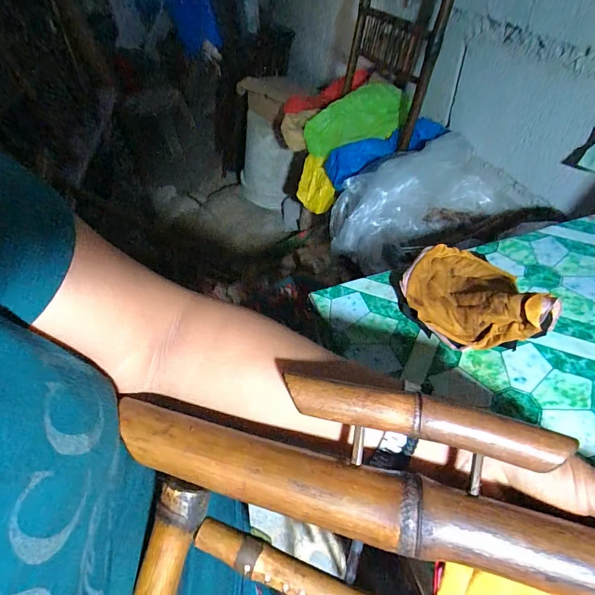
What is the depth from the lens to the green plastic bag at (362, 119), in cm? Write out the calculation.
Edge pixels: (303, 135), (409, 100)
Real size across the line of sight ≈ 26.1 cm
Size in pixels = √((409 − 303)² + (135 − 100)²) = 112 px
Focal length ≈ 360 px
Depth = focal length × real size ÷ size in pixels = 360 × 26.1 ÷ 112 = 83.9 cm
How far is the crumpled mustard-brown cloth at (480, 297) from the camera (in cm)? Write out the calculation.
Edge pixels: (414, 260), (548, 331)
Real size across the line of sight ≈ 16.0 cm
Size in pixels = √((548 − 414)² + (331 − 260)²) = 152 px
Depth = focal length × real size ÷ size in pixels = 360 × 16.0 ÷ 152 = 37.9 cm
